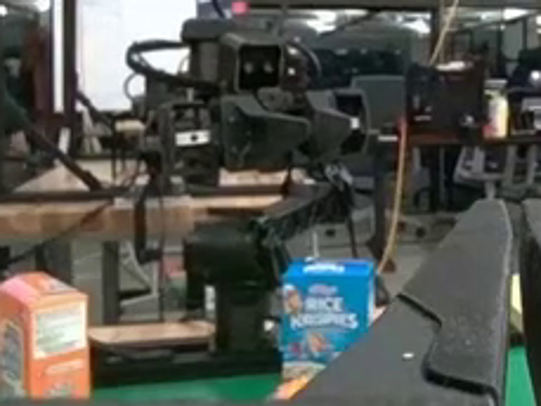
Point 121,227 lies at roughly 179.0 cm from the camera.
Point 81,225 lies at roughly 180.7 cm from the camera.
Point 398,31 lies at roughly 468.7 cm from the camera.
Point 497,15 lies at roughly 476.1 cm from the camera.
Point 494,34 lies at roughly 477.8 cm from the camera.
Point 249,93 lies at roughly 64.2 cm from the camera.
